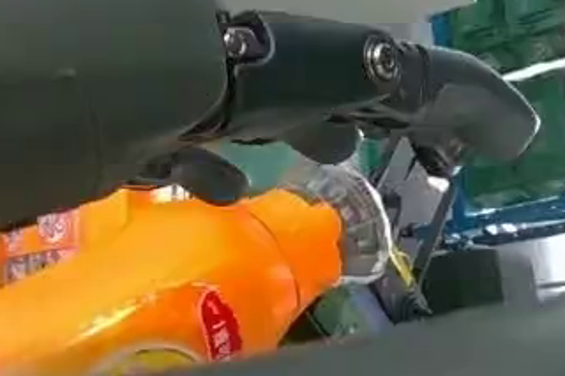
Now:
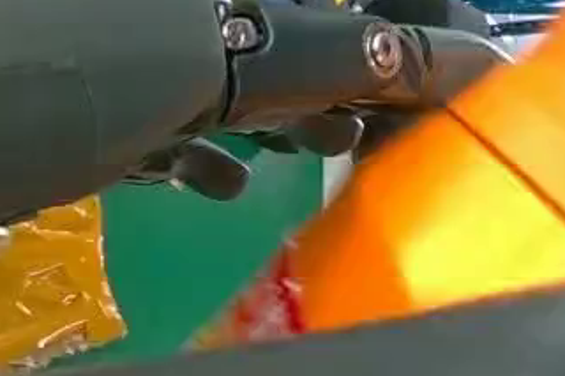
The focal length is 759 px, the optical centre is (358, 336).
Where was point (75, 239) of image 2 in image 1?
out of view
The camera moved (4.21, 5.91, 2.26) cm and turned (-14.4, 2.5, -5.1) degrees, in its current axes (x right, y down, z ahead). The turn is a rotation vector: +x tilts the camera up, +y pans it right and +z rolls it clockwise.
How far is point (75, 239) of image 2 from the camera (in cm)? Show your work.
Match in image 1: out of view, so can't triangulate
Depth ≈ 41.1 cm
